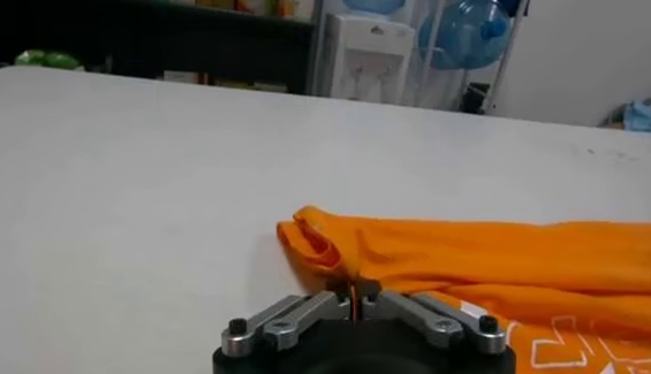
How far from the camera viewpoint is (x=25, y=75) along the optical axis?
0.514m

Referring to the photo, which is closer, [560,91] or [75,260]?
[75,260]

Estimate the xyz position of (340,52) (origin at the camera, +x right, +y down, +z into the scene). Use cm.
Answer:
(5.6, -49.7, 140.8)

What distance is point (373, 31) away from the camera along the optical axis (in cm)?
138.8

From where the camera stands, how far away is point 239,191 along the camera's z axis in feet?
1.044

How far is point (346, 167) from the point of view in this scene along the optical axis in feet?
1.280

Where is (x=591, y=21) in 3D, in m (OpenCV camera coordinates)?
(1.355, -0.843, 1.899)

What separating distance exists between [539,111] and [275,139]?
211.4 centimetres

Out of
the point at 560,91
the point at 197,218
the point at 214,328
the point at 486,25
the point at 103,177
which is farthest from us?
the point at 560,91

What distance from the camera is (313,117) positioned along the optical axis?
1.724ft

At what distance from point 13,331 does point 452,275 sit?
0.243m

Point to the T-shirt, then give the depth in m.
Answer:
(501, 256), 0.266 m

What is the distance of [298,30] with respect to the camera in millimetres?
1654

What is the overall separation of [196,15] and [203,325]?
166.6cm

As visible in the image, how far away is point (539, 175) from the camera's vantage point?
447 mm

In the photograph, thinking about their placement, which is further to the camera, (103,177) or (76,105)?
(76,105)

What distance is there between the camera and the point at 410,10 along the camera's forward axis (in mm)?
1743

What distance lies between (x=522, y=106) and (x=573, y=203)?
1925 mm
